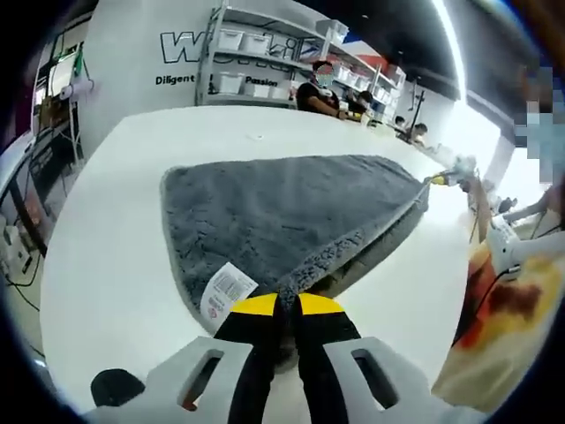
quick q: point x=325, y=208 under 0.1 m from the cam? Return JSON.
Answer:
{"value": false}
closer one? point x=193, y=92 / point x=241, y=250
Return JSON.
Answer:
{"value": "point x=241, y=250"}
What distance separates point x=253, y=130 from the camera, in m? Return JSON.
Answer:
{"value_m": 0.541}
How distant is point x=193, y=92 from point x=325, y=208, in m? Return JSON.
Answer:
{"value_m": 2.615}
